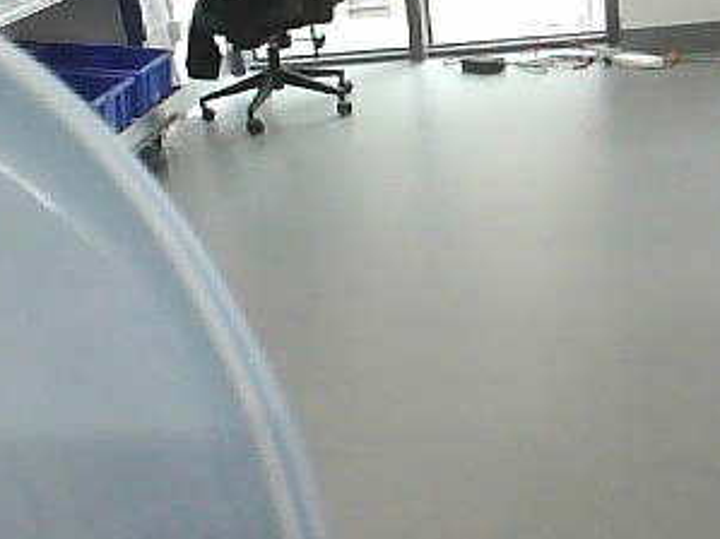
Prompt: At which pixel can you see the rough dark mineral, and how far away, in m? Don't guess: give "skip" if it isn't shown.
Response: skip

